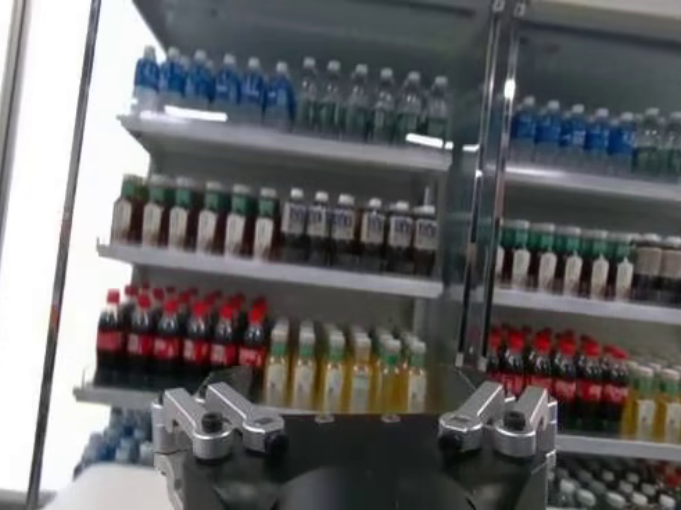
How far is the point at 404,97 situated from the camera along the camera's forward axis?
4.162 ft

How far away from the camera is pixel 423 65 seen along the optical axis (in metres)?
1.395

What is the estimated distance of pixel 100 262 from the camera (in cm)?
156.6

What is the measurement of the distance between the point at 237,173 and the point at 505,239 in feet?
2.744

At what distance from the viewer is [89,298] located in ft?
5.224

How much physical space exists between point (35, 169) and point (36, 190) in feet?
0.265

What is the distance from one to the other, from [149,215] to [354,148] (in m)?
0.554

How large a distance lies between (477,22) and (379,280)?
2.318 feet

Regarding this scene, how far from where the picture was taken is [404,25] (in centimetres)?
123.5

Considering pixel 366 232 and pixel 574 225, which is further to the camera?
pixel 574 225

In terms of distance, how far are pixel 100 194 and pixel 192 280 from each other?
53.2 centimetres

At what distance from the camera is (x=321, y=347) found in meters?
1.195

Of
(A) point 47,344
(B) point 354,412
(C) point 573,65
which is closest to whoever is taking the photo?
(A) point 47,344

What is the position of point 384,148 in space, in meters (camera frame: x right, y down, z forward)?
(0.113, -0.274, 1.188)

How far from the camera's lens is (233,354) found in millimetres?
1135

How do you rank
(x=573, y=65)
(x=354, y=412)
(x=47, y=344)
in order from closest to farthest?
(x=47, y=344) → (x=354, y=412) → (x=573, y=65)

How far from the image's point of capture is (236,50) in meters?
1.429

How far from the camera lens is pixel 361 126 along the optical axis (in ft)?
4.087

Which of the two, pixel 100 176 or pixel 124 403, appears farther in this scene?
pixel 100 176

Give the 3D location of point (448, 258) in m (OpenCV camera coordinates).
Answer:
(0.275, 0.009, 1.176)

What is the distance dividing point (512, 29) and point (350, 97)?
16.79 inches

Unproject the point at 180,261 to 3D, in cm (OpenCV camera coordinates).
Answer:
(-40.2, 1.6, 113.0)

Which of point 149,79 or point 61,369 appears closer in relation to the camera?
point 149,79
